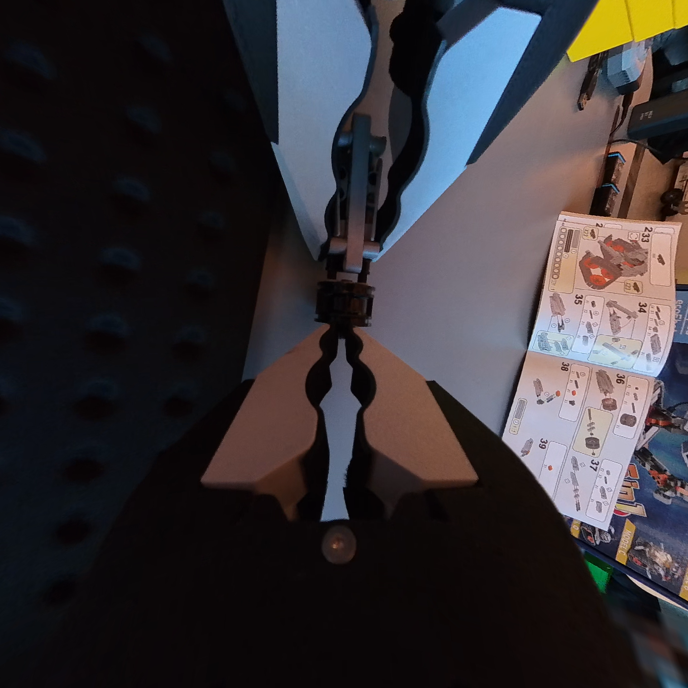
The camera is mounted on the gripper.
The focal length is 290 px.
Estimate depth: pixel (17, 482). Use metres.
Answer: 0.085 metres
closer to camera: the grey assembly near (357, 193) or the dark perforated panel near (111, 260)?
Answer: the dark perforated panel
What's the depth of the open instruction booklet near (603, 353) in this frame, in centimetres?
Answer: 33.5 centimetres
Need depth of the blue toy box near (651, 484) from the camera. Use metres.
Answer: 0.310 metres
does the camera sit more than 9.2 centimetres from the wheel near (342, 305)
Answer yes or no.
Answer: yes
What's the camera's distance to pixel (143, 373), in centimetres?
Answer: 10.1 centimetres
